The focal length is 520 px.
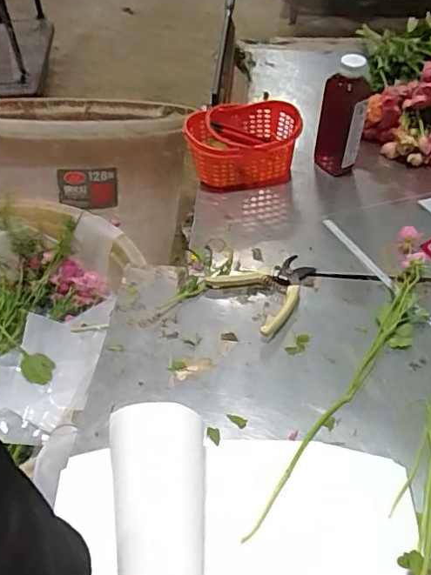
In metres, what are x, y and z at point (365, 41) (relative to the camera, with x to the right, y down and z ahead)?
(0.351, -0.578, 1.231)

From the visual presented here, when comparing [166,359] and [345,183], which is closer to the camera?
[166,359]

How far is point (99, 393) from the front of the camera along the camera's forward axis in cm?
64.9

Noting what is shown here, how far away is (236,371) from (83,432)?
0.659 ft

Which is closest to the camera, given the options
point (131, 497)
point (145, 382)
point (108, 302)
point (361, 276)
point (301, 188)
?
point (131, 497)

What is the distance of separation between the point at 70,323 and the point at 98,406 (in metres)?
0.642

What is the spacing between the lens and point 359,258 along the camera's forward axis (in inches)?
31.90

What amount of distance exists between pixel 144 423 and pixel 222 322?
21.9 cm

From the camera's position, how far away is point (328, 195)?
90.8 cm

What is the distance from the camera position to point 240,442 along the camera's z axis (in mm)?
598

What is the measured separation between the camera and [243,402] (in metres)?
0.632

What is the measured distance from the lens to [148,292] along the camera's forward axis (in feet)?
2.501

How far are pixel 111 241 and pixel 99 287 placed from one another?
0.448 ft

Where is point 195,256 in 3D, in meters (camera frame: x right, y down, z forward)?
(-0.031, -0.049, 0.810)

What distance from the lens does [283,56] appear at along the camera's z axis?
1273 mm

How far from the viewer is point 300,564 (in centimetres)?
52.7

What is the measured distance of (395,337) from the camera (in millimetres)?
693

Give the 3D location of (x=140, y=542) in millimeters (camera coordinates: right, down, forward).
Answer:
(-77, 261, 530)

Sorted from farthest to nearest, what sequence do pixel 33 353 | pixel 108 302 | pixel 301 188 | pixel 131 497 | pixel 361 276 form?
pixel 108 302
pixel 33 353
pixel 301 188
pixel 361 276
pixel 131 497

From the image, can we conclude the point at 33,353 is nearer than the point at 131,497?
No

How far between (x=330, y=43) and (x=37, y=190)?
0.802 m

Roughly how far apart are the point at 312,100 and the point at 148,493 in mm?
883

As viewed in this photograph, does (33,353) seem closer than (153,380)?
No
